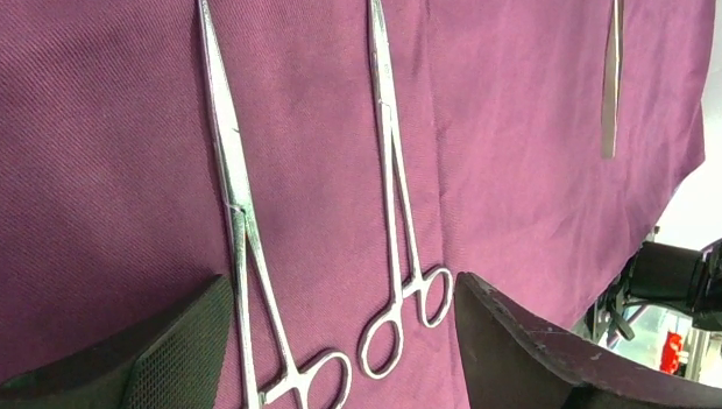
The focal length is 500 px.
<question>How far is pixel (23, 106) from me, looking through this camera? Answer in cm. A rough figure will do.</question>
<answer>The camera is 10 cm from pixel (23, 106).</answer>
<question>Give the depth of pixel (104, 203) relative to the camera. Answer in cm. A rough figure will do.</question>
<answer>Pixel (104, 203) sits about 12 cm away.</answer>
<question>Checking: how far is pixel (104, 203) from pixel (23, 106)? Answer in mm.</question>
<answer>I'd say 27 mm.</answer>
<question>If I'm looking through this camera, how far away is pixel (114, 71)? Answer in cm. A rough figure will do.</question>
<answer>It's about 11 cm away.</answer>
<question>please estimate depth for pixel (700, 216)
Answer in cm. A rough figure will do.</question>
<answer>Estimated at 77 cm.</answer>
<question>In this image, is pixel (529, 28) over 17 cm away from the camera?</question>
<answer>yes</answer>
